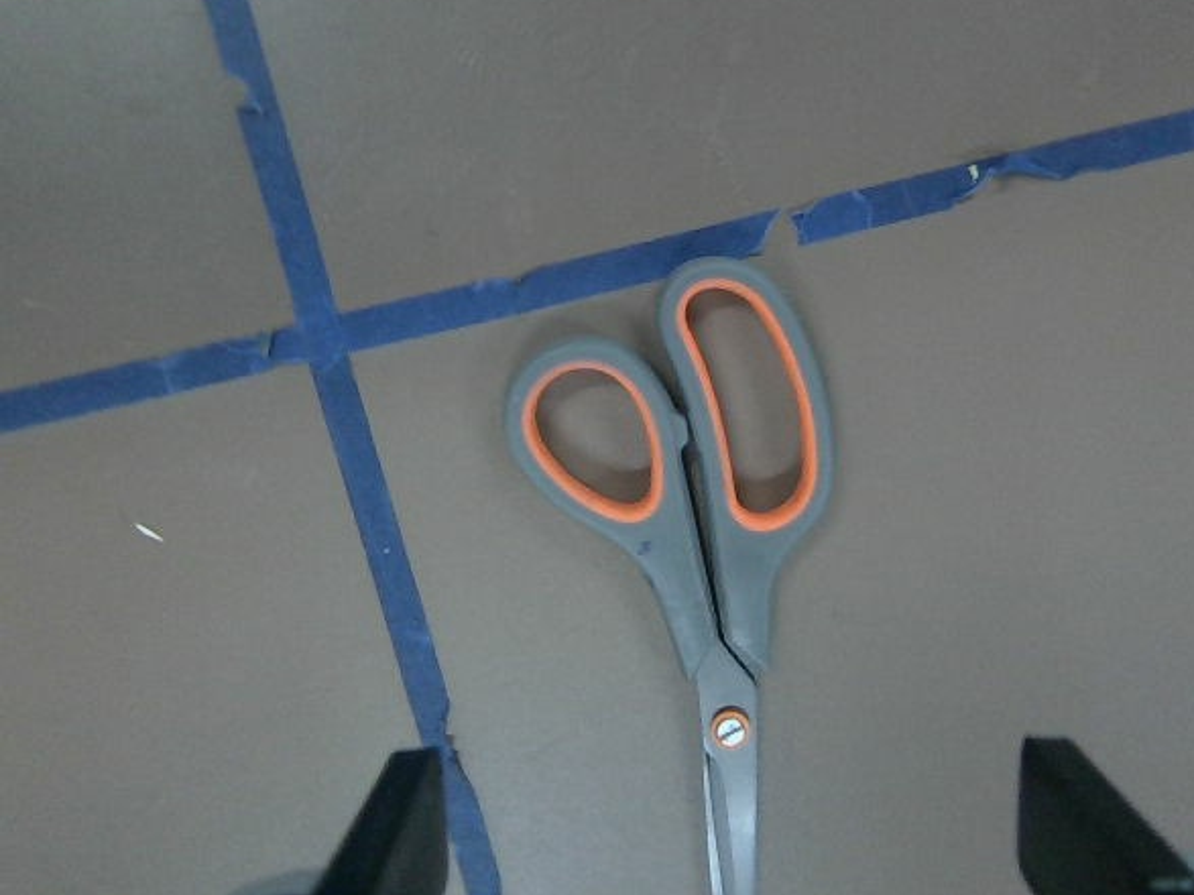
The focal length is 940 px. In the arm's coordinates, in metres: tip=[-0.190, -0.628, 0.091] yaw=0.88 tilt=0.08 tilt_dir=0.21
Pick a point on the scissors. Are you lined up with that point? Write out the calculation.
Scissors: at (717, 603)
Going straight down, the gripper lands at: (682, 604)
Gap right in the image: about 0.009 m
Gap up in the image: about -0.002 m
Image right, in the arm's axes = (cos(yaw), sin(yaw)) = (cos(0.88), sin(0.88)) = (0.637, 0.771)
Image up, in the arm's axes = (-sin(yaw), cos(yaw)) = (-0.771, 0.637)
Move = gap right * image right + gap up * image up = 0.009 * (0.637, 0.771) + (-0.002) * (-0.771, 0.637) = (0.007, 0.006) m
Goal = tip + move = (-0.190, -0.628) + (0.007, 0.006) = (-0.183, -0.622) m
Length of the move = sqrt(0.007^2 + 0.006^2) = 0.009 m
Lined up (within 0.02 m)? 0.009 < 0.02, so yes
